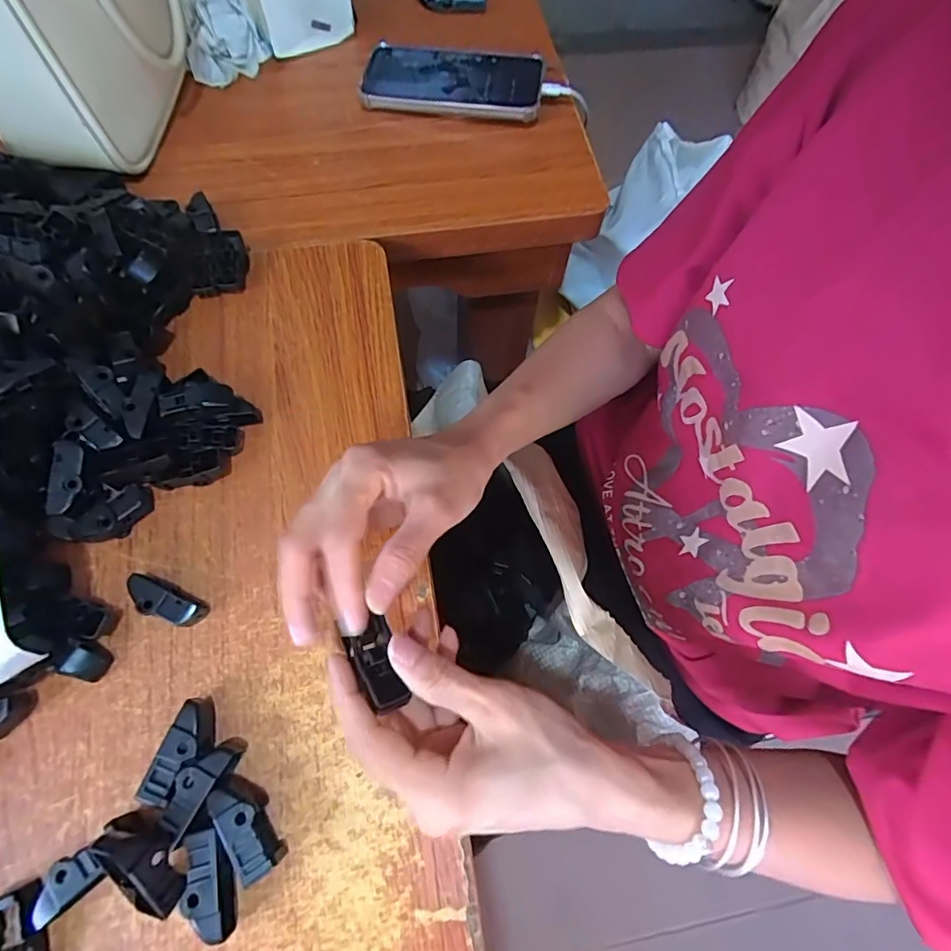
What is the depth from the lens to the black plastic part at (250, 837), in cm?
27.0
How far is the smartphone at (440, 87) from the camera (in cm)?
48.9
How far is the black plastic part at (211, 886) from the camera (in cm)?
26.0
